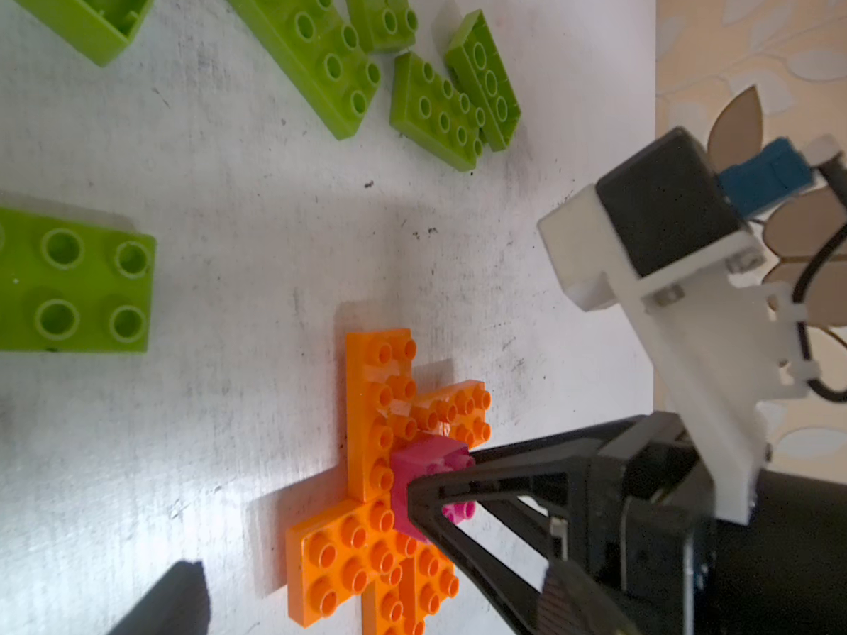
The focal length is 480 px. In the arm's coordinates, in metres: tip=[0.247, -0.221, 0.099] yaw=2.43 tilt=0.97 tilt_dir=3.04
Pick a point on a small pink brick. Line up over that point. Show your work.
Small pink brick: at (423, 453)
Where the gripper would land: (172, 494)
Offset right in the image ≈ 0.097 m
Offset up in the image ≈ -0.002 m
Image right, in the arm's axes = (cos(yaw), sin(yaw)) = (cos(2.43), sin(2.43)) = (-0.757, 0.653)
Image up, in the arm's axes = (-sin(yaw), cos(yaw)) = (-0.653, -0.757)
Move = offset right × image right + offset up × image up = 0.097 × (-0.757, 0.653) + (-0.002) × (-0.653, -0.757) = (-0.072, 0.065) m
Goal = tip + move = (0.247, -0.221) + (-0.072, 0.065) = (0.175, -0.156) m
Distance to move = √((-0.072)² + 0.065²) = 0.097 m
Already lined up (within 0.02 m)? 0.097 ≥ 0.02, so no
